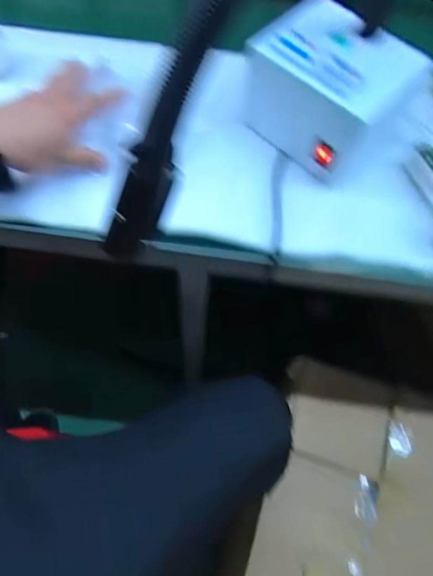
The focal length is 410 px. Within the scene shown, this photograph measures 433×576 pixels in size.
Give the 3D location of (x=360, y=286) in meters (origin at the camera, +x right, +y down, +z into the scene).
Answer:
(0.178, 0.000, 0.517)

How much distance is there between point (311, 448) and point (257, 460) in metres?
0.270

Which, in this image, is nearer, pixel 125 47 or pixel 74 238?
pixel 74 238

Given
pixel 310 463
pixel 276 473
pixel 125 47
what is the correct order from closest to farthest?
pixel 276 473, pixel 125 47, pixel 310 463

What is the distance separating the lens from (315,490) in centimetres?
71.1

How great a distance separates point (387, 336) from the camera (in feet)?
2.535

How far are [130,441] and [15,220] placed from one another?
0.289m

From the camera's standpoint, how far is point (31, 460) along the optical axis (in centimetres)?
42.4

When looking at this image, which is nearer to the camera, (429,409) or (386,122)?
(386,122)

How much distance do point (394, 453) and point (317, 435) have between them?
17.5 centimetres

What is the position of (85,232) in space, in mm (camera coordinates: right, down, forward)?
(-149, -62, 458)

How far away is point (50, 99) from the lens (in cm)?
47.3

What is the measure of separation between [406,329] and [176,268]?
18.67 inches

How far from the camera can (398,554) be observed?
718 mm

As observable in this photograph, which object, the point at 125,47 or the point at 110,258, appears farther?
the point at 125,47

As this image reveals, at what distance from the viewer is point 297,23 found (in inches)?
19.27

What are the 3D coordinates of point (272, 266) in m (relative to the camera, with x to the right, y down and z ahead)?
(0.064, -0.024, 0.482)

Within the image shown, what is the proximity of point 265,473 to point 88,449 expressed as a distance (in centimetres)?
22.3

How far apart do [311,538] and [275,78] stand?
0.701 meters

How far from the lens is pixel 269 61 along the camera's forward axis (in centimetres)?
48.0

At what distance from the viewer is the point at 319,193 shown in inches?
21.78

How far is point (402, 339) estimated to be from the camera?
769 millimetres

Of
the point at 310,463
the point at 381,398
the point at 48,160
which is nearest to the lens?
the point at 48,160
